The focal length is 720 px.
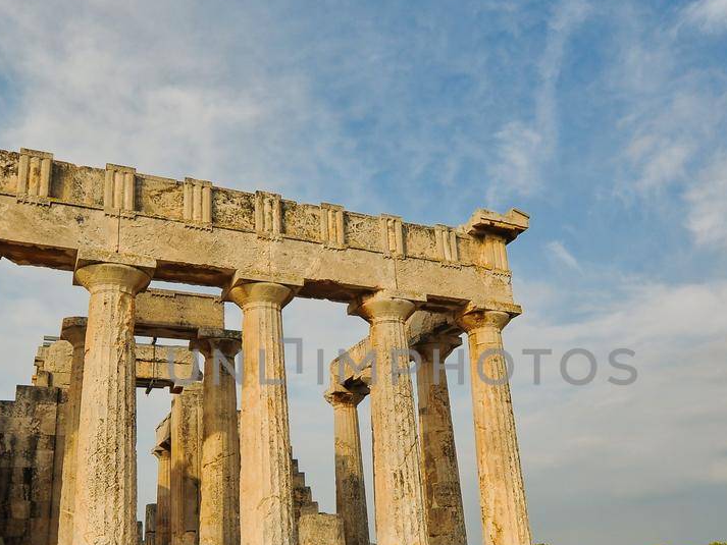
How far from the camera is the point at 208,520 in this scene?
55.2 feet

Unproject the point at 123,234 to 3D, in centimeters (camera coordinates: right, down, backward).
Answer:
(-416, -58, -1296)

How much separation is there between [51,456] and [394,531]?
11.3 m

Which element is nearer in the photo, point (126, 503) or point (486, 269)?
point (126, 503)

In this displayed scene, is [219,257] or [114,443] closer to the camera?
[114,443]

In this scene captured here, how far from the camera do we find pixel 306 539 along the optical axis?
62.2 feet

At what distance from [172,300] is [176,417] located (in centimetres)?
405

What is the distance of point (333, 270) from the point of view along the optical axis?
14.5m

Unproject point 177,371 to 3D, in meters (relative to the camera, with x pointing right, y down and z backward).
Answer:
(-5.21, 2.90, -20.38)

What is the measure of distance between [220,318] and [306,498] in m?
8.29

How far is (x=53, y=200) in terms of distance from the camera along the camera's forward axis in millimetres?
12673

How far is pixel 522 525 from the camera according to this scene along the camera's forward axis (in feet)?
47.0

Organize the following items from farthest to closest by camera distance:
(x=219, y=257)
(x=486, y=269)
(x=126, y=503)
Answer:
1. (x=486, y=269)
2. (x=219, y=257)
3. (x=126, y=503)

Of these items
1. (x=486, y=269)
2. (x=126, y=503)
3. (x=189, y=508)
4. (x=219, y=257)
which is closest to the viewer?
(x=126, y=503)

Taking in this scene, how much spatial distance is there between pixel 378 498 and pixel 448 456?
12.4 ft

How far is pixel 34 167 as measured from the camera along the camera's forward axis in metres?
12.8

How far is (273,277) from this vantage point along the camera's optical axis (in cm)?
1377

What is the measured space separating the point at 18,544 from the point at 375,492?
1095cm

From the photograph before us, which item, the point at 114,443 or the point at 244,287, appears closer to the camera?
the point at 114,443

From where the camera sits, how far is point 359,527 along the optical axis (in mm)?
18741

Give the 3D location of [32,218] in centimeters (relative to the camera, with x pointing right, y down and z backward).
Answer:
(-549, -81, -1246)

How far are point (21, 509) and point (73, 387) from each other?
18.8 ft

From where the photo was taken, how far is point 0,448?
760 inches
